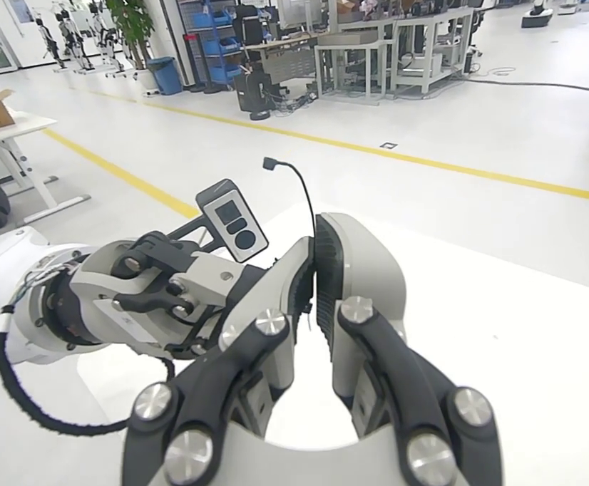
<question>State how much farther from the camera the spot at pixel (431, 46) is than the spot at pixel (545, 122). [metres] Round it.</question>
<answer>0.7</answer>
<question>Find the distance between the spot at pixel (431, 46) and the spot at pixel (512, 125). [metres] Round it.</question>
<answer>1.4</answer>
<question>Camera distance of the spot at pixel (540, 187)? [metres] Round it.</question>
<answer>1.9</answer>
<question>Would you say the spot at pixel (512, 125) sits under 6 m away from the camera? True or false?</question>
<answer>True</answer>
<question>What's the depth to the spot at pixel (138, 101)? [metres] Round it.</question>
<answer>5.2</answer>
